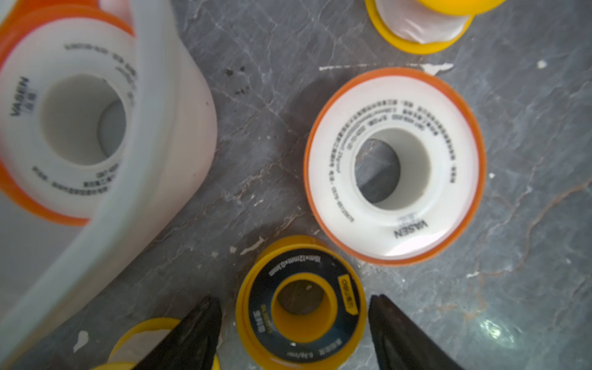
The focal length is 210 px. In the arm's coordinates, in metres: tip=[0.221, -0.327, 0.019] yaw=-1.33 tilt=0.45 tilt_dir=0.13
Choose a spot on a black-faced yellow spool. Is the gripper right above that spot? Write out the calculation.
Black-faced yellow spool: pixel (300, 307)
Spot straight below the gripper: (293, 290)
Offset right in the image ≈ 0.004 m
Offset up in the image ≈ -0.008 m
Image right, in the arm's axes = (cos(yaw), sin(yaw)) = (cos(-1.33), sin(-1.33)) = (0.238, -0.971)
Image up, in the arm's axes = (-sin(yaw), cos(yaw)) = (0.971, 0.238)
Move = offset right · image right + offset up · image up = 0.004 · (0.238, -0.971) + (-0.008) · (0.971, 0.238) = (-0.007, -0.006) m
New position = tip + move = (0.221, -0.327) + (-0.007, -0.006) = (0.214, -0.333) m
Distance to move = √((-0.007)² + (-0.006)²) = 0.009 m
Lined up (within 0.02 m)? 0.009 < 0.02, so yes
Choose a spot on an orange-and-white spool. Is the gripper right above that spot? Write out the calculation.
Orange-and-white spool: pixel (393, 166)
Spot straight below the gripper: (293, 290)
Offset right in the image ≈ 0.052 m
Offset up in the image ≈ 0.059 m
Image right, in the arm's axes = (cos(yaw), sin(yaw)) = (cos(-1.33), sin(-1.33)) = (0.238, -0.971)
Image up, in the arm's axes = (-sin(yaw), cos(yaw)) = (0.971, 0.238)
Move = offset right · image right + offset up · image up = 0.052 · (0.238, -0.971) + 0.059 · (0.971, 0.238) = (0.070, -0.036) m
New position = tip + move = (0.221, -0.327) + (0.070, -0.036) = (0.291, -0.363) m
Distance to move = √(0.070² + (-0.036)²) = 0.079 m
Lined up (within 0.02 m)? 0.079 ≥ 0.02, so no
